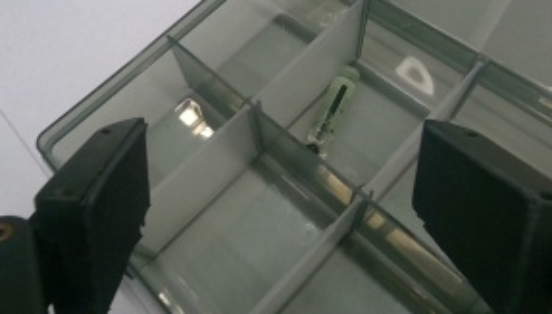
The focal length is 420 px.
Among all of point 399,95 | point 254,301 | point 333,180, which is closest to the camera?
point 333,180

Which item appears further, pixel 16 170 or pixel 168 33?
pixel 16 170

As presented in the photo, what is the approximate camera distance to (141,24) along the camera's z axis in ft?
0.706

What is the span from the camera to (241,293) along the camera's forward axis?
0.520ft

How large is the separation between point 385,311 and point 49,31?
215mm

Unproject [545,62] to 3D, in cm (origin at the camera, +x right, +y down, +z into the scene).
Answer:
(11.8, -4.2, 19.0)

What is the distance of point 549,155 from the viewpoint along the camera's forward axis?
17.1cm

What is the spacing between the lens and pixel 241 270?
16.1cm

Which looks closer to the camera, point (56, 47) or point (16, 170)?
point (16, 170)

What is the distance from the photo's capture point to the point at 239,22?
20.1cm

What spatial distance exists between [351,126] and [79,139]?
11.0 cm

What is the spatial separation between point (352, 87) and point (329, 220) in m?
0.058

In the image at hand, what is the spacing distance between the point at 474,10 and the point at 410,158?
0.095 meters

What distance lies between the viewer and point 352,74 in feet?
0.606

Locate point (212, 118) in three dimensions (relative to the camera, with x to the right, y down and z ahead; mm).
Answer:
(-29, -18, 187)

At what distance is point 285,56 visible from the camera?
0.199 metres

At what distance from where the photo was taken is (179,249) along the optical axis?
165mm

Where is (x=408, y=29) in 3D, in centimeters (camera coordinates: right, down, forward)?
(4.9, -4.8, 15.7)

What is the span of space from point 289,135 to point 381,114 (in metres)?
0.061

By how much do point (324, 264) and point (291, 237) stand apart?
16 mm

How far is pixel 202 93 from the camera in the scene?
7.10 inches

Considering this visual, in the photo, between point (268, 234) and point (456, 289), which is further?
point (268, 234)

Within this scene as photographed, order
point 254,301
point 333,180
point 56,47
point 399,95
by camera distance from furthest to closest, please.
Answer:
point 56,47
point 399,95
point 254,301
point 333,180
